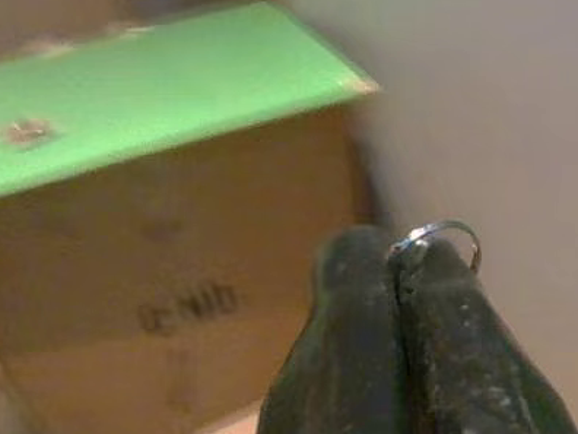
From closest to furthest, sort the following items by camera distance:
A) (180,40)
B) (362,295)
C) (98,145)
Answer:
1. (362,295)
2. (98,145)
3. (180,40)

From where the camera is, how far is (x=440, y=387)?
0.06 metres

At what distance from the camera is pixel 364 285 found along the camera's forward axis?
7.7 cm

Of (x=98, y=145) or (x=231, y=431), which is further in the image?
(x=231, y=431)

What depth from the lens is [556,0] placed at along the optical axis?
0.43m

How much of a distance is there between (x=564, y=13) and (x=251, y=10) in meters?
0.59

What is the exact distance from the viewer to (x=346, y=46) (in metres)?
0.79

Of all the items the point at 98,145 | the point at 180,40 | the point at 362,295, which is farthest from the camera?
the point at 180,40

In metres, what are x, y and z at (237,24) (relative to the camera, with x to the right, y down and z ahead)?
(-0.076, -0.286, 0.888)

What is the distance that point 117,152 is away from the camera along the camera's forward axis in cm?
58.4

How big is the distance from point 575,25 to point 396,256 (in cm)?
41.9

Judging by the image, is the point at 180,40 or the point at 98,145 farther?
the point at 180,40

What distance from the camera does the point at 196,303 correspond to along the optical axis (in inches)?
30.74

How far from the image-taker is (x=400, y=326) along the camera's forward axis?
0.07 metres

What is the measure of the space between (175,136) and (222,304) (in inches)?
11.19

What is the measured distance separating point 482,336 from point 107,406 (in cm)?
84.2

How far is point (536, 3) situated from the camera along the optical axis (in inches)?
17.82

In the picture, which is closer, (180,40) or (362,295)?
(362,295)

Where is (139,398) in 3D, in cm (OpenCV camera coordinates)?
(-20.7, 25.2, 83.4)

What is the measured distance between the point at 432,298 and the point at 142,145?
54.4 centimetres

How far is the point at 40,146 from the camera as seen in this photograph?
24.64 inches

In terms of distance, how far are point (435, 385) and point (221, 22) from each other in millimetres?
913

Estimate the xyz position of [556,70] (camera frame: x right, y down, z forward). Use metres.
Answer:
(0.217, -0.119, 0.460)
